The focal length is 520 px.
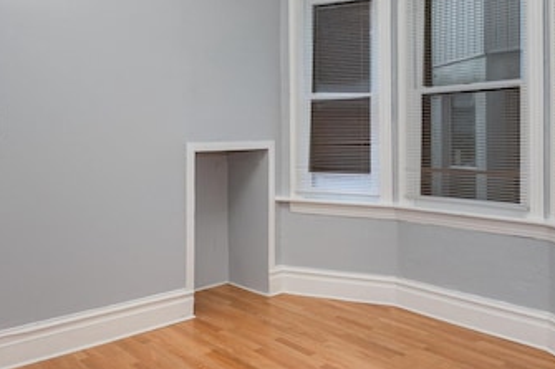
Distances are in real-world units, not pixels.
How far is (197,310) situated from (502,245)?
2.19 meters

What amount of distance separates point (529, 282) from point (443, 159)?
38.0 inches

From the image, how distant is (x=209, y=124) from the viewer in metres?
3.83

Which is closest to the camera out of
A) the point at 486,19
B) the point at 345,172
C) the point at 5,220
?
the point at 5,220

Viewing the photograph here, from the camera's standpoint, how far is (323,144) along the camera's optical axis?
4.24m

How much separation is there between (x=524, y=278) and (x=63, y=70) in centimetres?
313

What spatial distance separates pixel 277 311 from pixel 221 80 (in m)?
1.79

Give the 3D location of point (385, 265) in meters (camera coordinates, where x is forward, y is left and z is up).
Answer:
(4.09, -0.83, -0.61)

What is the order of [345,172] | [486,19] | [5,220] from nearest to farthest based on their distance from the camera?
[5,220]
[486,19]
[345,172]

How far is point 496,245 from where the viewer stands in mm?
3466

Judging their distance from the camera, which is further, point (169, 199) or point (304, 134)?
point (304, 134)

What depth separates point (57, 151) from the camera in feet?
10.1

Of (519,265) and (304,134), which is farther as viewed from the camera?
(304,134)

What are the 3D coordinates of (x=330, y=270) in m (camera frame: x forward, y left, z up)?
(4.25, -0.42, -0.68)

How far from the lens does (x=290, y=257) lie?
4355 mm

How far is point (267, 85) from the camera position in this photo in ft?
13.7

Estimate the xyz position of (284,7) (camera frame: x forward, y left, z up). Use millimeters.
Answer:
(4199, -55, 1482)

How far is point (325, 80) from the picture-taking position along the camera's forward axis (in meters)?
4.20

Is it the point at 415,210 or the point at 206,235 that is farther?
the point at 206,235

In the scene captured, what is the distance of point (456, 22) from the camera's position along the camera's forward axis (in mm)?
3608

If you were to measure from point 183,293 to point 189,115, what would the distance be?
4.21 feet

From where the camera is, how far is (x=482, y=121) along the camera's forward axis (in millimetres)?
3516

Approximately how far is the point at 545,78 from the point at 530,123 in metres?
0.28
